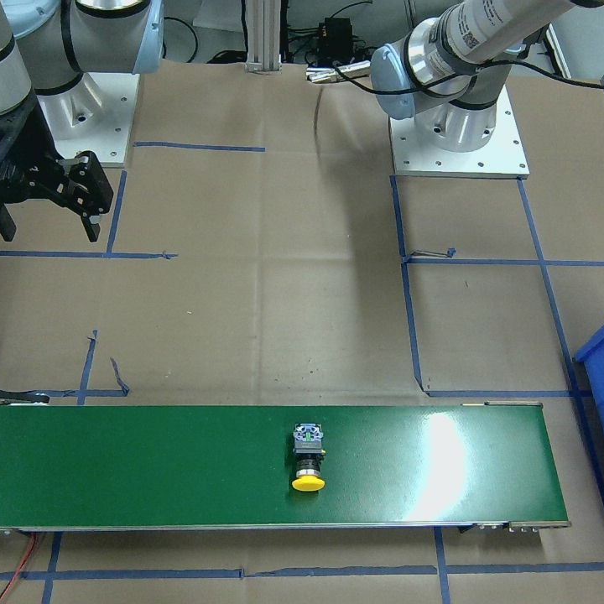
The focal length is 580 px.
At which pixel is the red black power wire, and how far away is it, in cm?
(26, 559), 72.7 cm
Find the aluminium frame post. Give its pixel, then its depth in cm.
(263, 17), 108.8 cm
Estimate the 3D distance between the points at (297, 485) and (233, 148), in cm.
65.1
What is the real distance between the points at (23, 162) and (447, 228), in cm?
71.6
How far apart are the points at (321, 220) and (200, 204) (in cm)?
21.4
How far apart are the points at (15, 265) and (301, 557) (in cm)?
63.4
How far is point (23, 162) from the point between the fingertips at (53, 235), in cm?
13.2
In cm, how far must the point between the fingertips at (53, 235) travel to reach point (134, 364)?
28.4
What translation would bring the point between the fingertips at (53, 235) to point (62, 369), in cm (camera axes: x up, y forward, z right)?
-17.0, 22.0, -8.1
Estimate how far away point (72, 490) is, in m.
0.711
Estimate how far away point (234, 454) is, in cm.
74.3
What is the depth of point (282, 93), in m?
1.157
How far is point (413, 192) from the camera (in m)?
1.057
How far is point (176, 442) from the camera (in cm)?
74.6
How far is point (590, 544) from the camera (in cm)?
76.9
